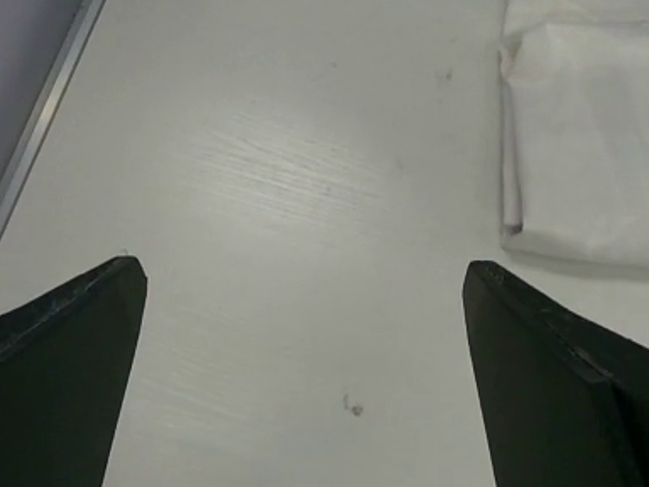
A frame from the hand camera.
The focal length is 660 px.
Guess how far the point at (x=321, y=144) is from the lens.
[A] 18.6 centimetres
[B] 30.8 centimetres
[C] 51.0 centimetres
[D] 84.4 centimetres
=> C
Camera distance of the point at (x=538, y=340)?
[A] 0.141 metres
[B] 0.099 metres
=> B
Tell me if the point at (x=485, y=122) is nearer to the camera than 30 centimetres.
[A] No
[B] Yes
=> A
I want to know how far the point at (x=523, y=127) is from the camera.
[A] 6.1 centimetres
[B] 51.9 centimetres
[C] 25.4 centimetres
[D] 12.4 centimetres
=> B
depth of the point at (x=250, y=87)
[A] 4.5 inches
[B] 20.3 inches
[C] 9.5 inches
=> B
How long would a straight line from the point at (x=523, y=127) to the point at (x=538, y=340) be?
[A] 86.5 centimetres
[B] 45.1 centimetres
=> B
